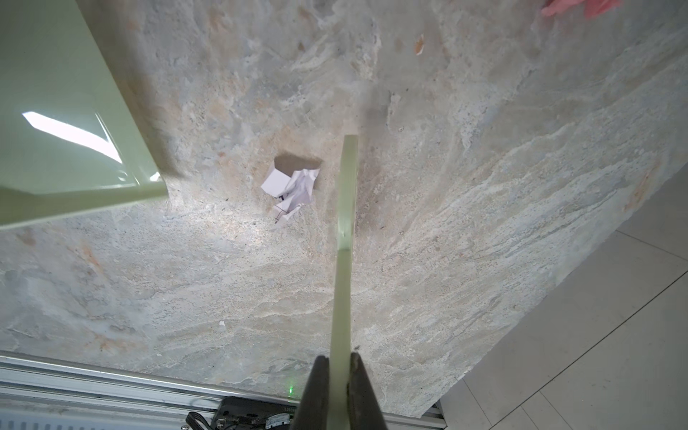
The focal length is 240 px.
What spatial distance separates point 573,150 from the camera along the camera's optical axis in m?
0.240

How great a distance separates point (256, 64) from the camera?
0.556 feet

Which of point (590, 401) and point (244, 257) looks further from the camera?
point (590, 401)

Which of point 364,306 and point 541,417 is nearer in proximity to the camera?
point 364,306

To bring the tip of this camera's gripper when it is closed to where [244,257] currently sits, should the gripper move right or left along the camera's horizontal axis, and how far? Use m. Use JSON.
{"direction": "left", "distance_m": 0.084}

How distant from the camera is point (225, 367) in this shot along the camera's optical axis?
0.300 m

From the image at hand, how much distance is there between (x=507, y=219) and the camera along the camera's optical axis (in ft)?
0.871

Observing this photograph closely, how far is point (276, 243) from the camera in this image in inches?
9.22

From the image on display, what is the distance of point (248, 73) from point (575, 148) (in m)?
0.310

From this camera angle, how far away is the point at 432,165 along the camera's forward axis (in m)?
0.224

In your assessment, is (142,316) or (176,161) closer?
(176,161)

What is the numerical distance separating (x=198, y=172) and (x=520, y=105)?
11.05 inches

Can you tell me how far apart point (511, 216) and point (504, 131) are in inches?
3.63

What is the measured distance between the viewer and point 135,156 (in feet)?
0.600

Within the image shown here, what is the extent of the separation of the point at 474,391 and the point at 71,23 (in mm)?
646

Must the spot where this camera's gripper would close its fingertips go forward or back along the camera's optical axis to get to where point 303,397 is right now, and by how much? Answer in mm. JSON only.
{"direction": "back", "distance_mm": 22}

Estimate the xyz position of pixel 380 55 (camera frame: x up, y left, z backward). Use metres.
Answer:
(0.123, -0.036, -0.178)

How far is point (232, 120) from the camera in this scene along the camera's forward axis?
18.2cm

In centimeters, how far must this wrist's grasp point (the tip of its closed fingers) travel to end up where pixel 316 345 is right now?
23.0

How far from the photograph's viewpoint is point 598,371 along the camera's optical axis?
12.74 inches

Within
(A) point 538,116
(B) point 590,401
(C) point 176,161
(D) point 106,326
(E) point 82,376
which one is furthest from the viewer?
(B) point 590,401

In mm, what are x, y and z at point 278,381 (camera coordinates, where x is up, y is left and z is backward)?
(-188, 72, -327)

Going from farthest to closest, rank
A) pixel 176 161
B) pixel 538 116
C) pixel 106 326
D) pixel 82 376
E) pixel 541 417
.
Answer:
pixel 541 417 → pixel 82 376 → pixel 106 326 → pixel 538 116 → pixel 176 161

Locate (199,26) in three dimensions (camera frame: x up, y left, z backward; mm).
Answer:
(125, 86, -156)

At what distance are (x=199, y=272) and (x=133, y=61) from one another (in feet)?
0.528

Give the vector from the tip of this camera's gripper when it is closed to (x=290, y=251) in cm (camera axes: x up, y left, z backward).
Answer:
(3.3, 4.0, -14.7)

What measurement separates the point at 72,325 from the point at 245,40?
297mm
